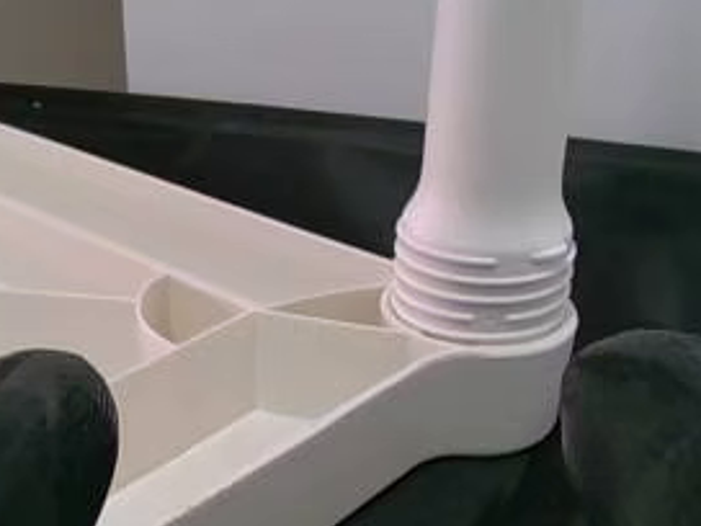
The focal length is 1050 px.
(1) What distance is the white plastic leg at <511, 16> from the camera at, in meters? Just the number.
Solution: 0.257
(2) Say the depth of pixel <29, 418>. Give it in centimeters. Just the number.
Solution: 7.9
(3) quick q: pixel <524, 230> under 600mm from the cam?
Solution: yep
